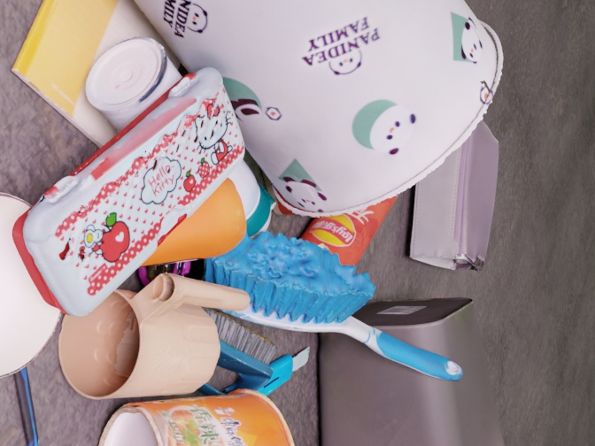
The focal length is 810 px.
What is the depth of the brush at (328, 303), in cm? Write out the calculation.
Edge pixels: (206, 261), (462, 375)
Physical span across the line of sight ≈ 26.5 cm
Apparent span = √((462 - 206)² + (375 - 261)²) = 280 px
Depth = focal length × physical span / apparent span = 810 × 26.5 / 280 = 76.7 cm
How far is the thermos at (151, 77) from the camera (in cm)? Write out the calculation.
Edge pixels: (101, 55), (269, 223)
Physical span across the line of sight ≈ 19.8 cm
Apparent span = √((269 - 101)² + (223 - 55)²) = 238 px
Depth = focal length × physical span / apparent span = 810 × 19.8 / 238 = 67.4 cm
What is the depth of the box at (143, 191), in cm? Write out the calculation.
Edge pixels: (34, 282), (231, 103)
Physical span across the line of sight ≈ 17.8 cm
Apparent span = √((231 - 34)² + (282 - 103)²) = 266 px
Depth = focal length × physical span / apparent span = 810 × 17.8 / 266 = 54.2 cm
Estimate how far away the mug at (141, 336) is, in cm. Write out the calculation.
Edge pixels: (64, 317), (245, 308)
Physical span across the line of sight ≈ 14.2 cm
Apparent span = √((245 - 64)² + (317 - 308)²) = 181 px
Depth = focal length × physical span / apparent span = 810 × 14.2 / 181 = 63.5 cm
